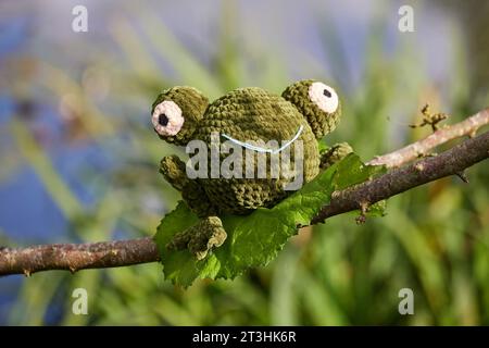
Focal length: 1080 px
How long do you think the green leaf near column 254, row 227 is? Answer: 0.148 m.
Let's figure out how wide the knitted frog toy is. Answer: 0.116 m.
